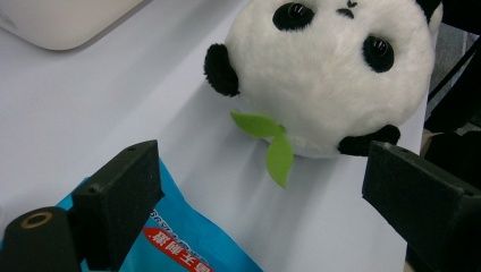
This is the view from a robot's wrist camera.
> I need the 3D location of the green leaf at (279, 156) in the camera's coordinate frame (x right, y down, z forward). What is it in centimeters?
2.4, 1.3, 15.2
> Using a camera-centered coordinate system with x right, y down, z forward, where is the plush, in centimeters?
4.2, -3.8, 12.8
